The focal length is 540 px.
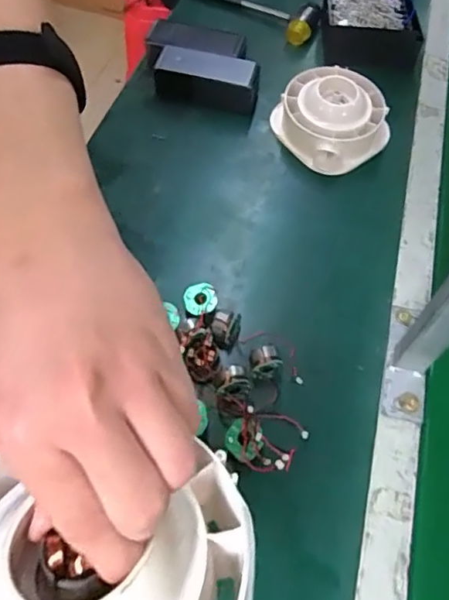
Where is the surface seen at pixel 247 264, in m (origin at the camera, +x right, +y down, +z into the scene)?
(0.026, -0.042, 0.597)

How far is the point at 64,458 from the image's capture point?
0.21 m

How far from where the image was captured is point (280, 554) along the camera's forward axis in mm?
492

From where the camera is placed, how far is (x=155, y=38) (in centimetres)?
67.7

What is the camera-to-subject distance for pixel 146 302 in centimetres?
23.9

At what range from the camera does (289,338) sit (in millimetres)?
563

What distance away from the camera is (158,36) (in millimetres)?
675

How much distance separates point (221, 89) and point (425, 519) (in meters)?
0.52

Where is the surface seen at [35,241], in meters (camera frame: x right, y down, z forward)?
(-0.076, -0.027, 0.236)

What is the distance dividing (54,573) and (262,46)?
0.71 meters

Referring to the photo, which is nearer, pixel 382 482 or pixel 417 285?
pixel 382 482

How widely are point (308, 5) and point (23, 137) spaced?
644 millimetres

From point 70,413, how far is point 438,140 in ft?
1.98

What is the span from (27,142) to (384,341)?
1.355ft

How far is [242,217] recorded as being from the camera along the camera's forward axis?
2.036 ft

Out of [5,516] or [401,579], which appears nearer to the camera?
[5,516]

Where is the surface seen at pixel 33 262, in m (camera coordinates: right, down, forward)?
(-0.075, -0.018, 0.232)

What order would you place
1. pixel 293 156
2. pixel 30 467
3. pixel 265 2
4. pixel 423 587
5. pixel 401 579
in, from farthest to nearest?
pixel 265 2 → pixel 293 156 → pixel 423 587 → pixel 401 579 → pixel 30 467

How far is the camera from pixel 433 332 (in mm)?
443

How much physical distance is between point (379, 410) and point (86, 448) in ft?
1.25

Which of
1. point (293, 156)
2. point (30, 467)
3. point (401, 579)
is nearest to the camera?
point (30, 467)

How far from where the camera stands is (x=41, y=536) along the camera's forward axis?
249 millimetres

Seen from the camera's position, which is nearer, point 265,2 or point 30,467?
point 30,467
